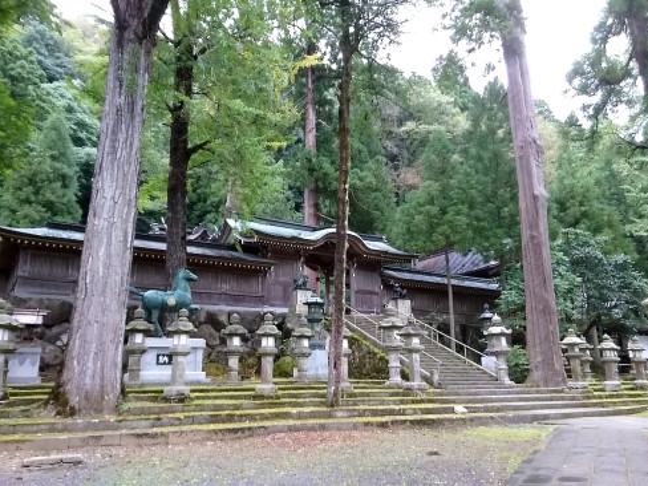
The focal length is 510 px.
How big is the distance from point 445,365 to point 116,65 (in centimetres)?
1116

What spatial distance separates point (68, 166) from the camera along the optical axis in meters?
23.5

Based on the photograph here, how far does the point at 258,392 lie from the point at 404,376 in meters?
4.92

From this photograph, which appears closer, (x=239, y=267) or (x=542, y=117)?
(x=239, y=267)

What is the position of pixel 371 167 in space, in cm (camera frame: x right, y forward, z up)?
(214, 2308, 342)

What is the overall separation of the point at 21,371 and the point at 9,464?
4871 mm

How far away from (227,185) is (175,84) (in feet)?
10.1

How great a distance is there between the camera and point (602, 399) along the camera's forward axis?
13204mm

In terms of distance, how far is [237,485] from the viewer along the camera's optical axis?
437 centimetres

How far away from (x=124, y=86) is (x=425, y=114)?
25408 mm

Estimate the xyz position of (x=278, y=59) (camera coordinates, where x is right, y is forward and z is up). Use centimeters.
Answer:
(-98, 1078, 391)

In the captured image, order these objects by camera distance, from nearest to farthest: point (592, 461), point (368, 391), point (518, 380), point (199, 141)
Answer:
point (592, 461), point (368, 391), point (199, 141), point (518, 380)

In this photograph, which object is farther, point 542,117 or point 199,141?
point 542,117

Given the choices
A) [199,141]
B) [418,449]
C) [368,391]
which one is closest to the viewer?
[418,449]

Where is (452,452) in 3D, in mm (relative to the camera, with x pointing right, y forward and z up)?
(1563, 6184, -2552)

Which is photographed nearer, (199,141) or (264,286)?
(199,141)

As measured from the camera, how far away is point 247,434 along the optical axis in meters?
7.20

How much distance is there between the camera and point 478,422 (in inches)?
368

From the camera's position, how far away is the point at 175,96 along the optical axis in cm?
1095

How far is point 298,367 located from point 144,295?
367 cm

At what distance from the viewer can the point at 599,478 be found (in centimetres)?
443

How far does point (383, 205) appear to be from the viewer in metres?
24.0

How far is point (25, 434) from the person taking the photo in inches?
241
